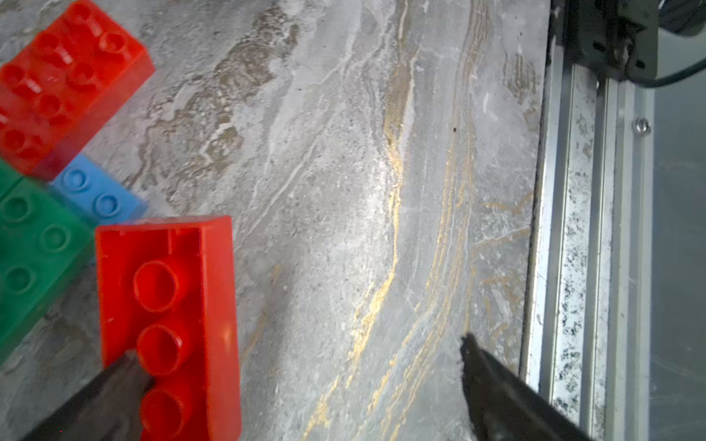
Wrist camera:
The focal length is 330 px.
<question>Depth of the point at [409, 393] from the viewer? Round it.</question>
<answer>About 19 cm.</answer>
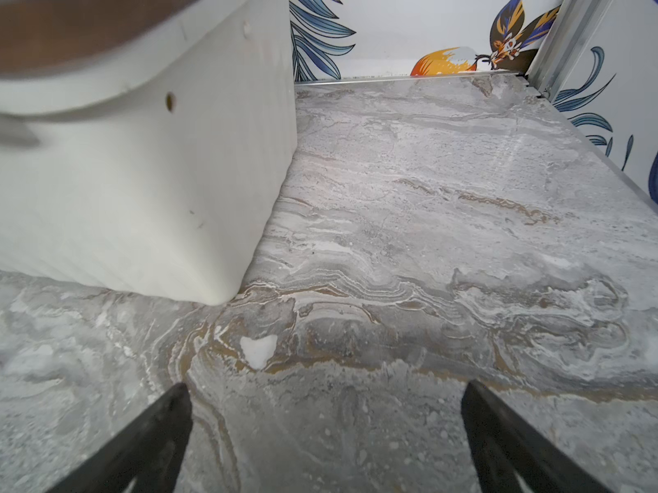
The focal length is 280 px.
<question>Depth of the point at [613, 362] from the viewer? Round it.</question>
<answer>About 15 cm.</answer>
